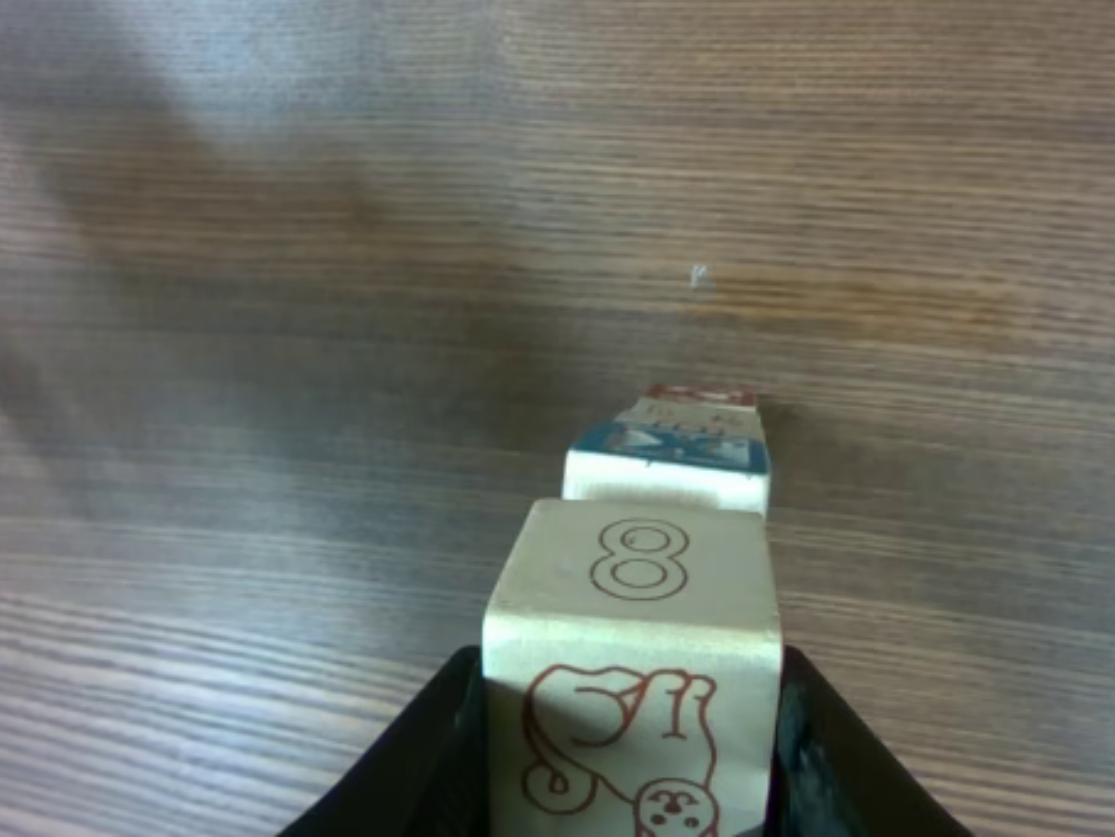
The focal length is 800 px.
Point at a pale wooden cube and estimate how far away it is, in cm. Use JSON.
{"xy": [633, 614], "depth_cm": 8.4}
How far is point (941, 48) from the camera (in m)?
0.212
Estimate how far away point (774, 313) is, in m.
0.227
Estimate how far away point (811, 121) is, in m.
0.219
